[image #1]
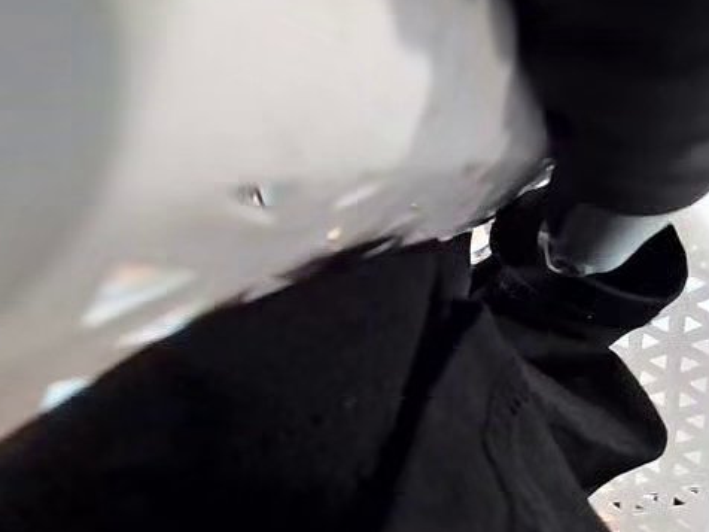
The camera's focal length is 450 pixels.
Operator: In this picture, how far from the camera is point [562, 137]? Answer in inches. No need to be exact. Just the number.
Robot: 3
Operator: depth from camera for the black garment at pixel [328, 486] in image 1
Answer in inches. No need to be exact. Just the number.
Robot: 2
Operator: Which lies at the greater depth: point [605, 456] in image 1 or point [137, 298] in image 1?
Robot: point [605, 456] in image 1
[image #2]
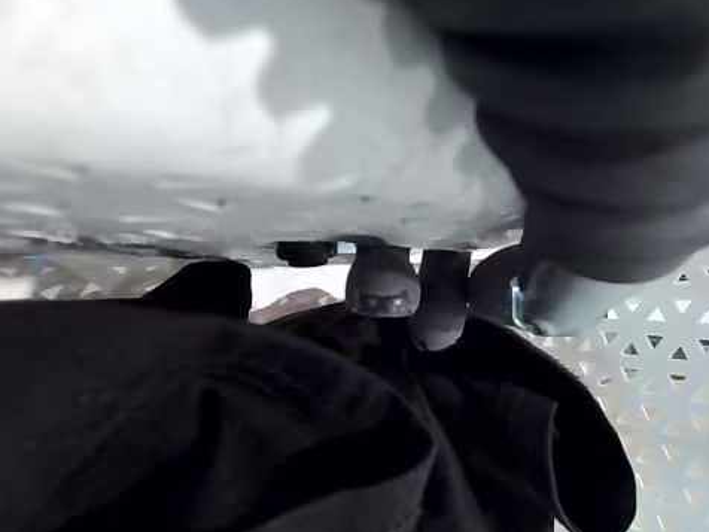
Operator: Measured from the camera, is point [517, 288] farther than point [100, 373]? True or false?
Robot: true
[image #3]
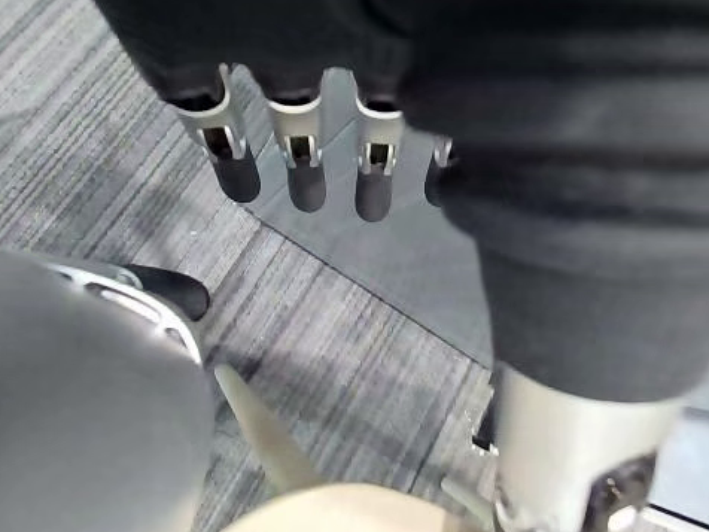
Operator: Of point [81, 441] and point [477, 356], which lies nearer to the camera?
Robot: point [81, 441]
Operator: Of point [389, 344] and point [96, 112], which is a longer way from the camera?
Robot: point [389, 344]
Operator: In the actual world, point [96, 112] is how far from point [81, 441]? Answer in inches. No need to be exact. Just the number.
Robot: 20
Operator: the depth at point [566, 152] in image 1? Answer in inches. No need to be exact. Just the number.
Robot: 3
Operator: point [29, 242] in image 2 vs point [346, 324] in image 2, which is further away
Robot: point [346, 324] in image 2
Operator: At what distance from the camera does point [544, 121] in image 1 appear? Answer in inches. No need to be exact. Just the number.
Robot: 3
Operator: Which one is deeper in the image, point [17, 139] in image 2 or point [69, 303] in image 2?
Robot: point [69, 303] in image 2
